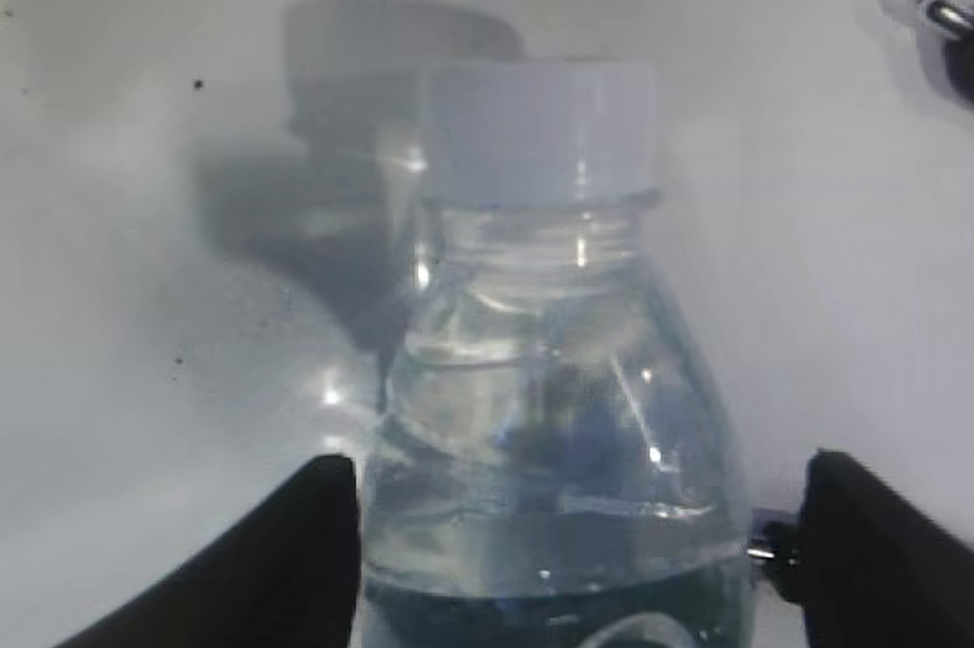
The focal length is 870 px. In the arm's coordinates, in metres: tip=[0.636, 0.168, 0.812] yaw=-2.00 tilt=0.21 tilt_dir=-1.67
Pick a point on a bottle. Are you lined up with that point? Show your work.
Bottle: pixel (558, 511)
Spot straight below the gripper: (544, 420)
Offset right in the image: about 0.001 m
Offset up in the image: about -0.014 m
Image right, in the arm's axes = (cos(yaw), sin(yaw)) = (cos(-2.00), sin(-2.00)) = (-0.416, -0.909)
Image up, in the arm's axes = (-sin(yaw), cos(yaw)) = (0.909, -0.416)
Move = offset right * image right + offset up * image up = 0.001 * (-0.416, -0.909) + (-0.014) * (0.909, -0.416) = (-0.013, 0.005) m
New position = tip + move = (0.636, 0.168) + (-0.013, 0.005) = (0.623, 0.173) m
Length of the move = sqrt((-0.013)^2 + 0.005^2) = 0.014 m
Lined up (within 0.02 m)? 0.014 < 0.02, so yes
